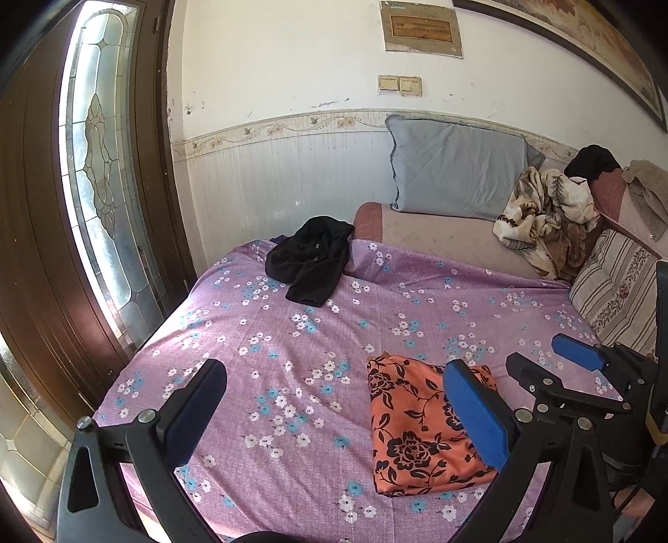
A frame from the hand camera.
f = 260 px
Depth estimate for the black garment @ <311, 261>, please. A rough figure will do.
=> In this image, the depth of the black garment @ <311, 261> is roughly 778 millimetres.
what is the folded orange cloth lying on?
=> the purple floral sheet
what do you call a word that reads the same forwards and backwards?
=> a palindrome
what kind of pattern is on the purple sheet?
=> small white and blue flowers
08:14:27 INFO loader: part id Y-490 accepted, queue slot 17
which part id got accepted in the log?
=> The accepted part id was Y-490.
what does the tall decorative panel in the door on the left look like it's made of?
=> It looks like it's made of leaded glass.
